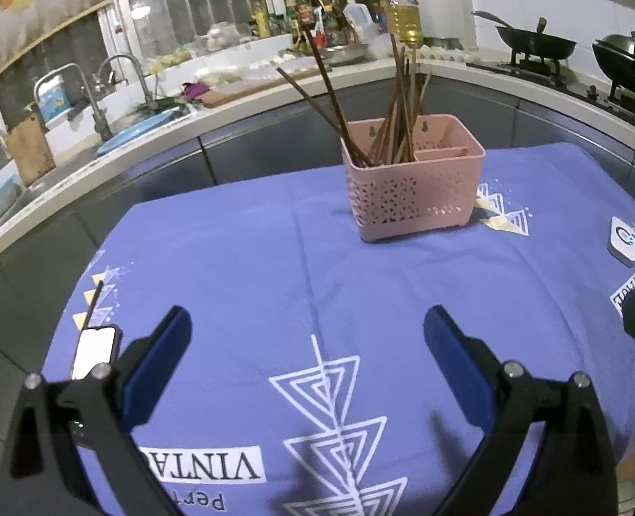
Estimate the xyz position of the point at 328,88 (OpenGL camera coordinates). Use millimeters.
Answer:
(11, 153, -227)

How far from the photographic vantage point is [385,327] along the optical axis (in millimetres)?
269

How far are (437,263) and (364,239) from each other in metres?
0.09

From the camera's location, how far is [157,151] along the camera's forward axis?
1.852ft

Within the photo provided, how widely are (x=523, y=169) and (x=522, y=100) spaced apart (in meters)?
0.32

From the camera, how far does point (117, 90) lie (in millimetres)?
776

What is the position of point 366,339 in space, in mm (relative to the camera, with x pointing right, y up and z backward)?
(47, -78, -262)

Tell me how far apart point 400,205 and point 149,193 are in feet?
1.99

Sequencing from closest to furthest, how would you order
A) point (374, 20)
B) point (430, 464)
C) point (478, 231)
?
point (430, 464), point (478, 231), point (374, 20)

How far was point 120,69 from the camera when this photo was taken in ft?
2.50

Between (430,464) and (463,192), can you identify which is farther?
(463,192)

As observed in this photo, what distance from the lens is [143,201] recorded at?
614mm

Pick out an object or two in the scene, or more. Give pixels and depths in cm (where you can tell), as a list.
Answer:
- pink perforated utensil basket [416,182]: 29.0 cm
- blue tablecloth [256,274]: 33.7 cm
- sink [72,171]
- phone [94,353]: 26.1 cm

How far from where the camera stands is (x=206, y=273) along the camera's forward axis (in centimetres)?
35.0

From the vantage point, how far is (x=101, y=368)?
0.06 meters

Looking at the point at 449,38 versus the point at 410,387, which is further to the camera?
the point at 449,38

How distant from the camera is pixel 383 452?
0.19 m

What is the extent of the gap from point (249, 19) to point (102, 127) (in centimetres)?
84.8
